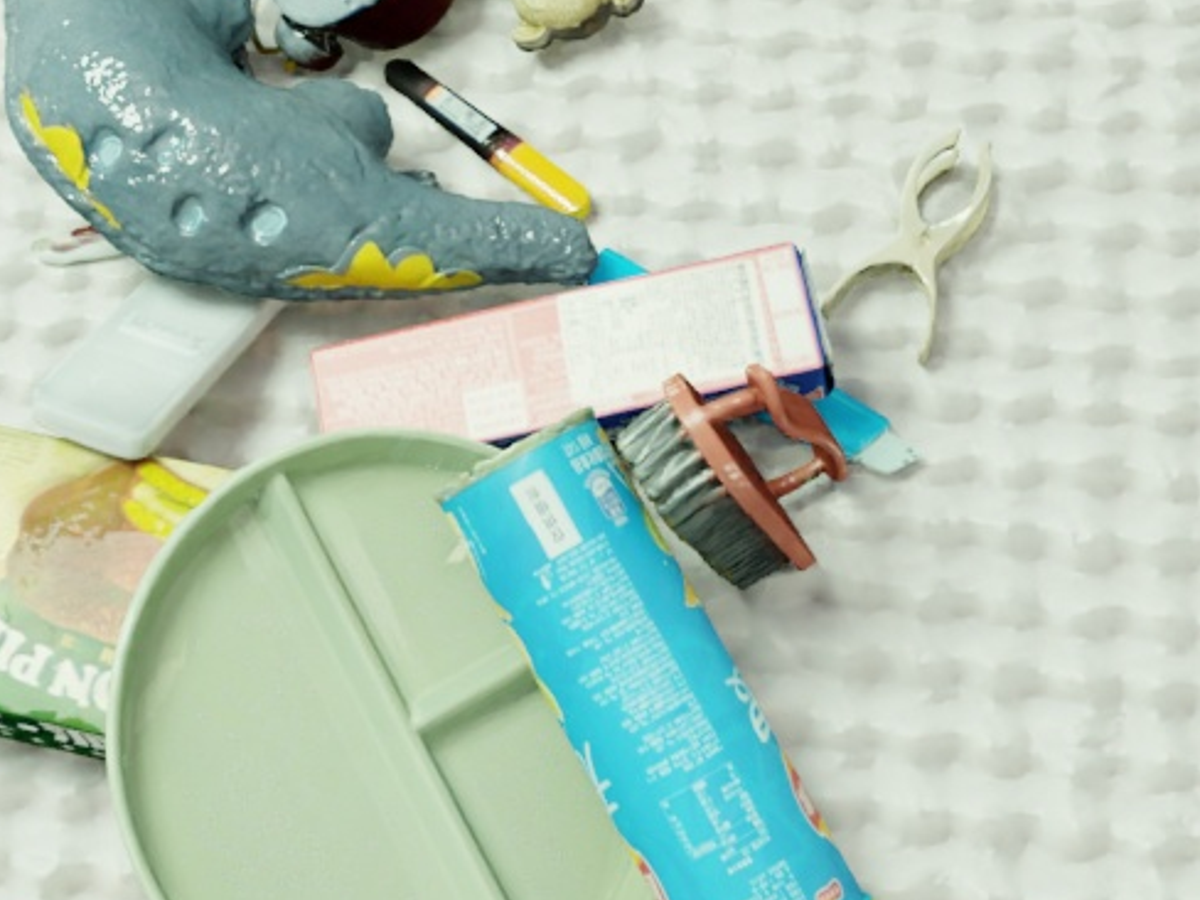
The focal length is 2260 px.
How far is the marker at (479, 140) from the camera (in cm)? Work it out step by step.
Opposite edges: (386, 64), (591, 216)
Real size parallel to the image plane ≈ 11.5 cm
Size in pixels = sqrt((591 - 386)^2 + (216 - 64)^2) = 255 px
Distance from the camera = focal length * real size / size in pixels = 2260 * 11.5 / 255 = 101.9 cm
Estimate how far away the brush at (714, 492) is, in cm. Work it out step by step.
Opposite edges: (655, 406), (812, 567)
Real size parallel to the image plane ≈ 8.6 cm
Size in pixels = sqrt((812 - 655)^2 + (567 - 406)^2) = 225 px
Distance from the camera = focal length * real size / size in pixels = 2260 * 8.6 / 225 = 86.4 cm
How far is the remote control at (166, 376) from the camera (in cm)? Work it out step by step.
Opposite edges: (33, 420), (281, 305)
Real size parallel to the image plane ≈ 11.5 cm
Size in pixels = sqrt((281 - 33)^2 + (420 - 305)^2) = 273 px
Distance from the camera = focal length * real size / size in pixels = 2260 * 11.5 / 273 = 95.2 cm
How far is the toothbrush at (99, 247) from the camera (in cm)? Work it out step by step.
Opposite edges: (34, 252), (442, 185)
Real size parallel to the image plane ≈ 18.5 cm
Size in pixels = sqrt((442 - 34)^2 + (252 - 185)^2) = 413 px
Distance from the camera = focal length * real size / size in pixels = 2260 * 18.5 / 413 = 101.2 cm
